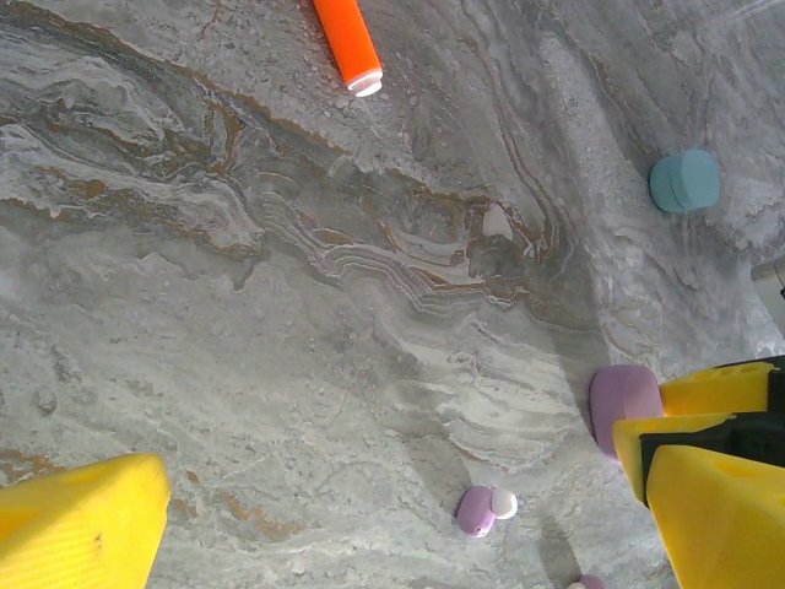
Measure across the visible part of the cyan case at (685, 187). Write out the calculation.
Physical size ≈ 4.0 cm
Edge pixels: (677, 153), (691, 210)
Size in pixels = √((691 - 677)² + (210 - 153)²) = 59 px
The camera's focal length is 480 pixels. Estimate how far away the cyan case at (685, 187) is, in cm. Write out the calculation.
Depth = focal length · physical size / size in pixels = 480 · 4.0 / 59 = 32.5 cm
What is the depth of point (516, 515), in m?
0.24
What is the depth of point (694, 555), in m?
0.08
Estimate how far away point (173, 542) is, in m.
0.15
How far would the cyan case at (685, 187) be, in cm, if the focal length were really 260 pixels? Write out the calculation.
Depth = focal length · physical size / size in pixels = 260 · 4.0 / 59 = 17.6 cm
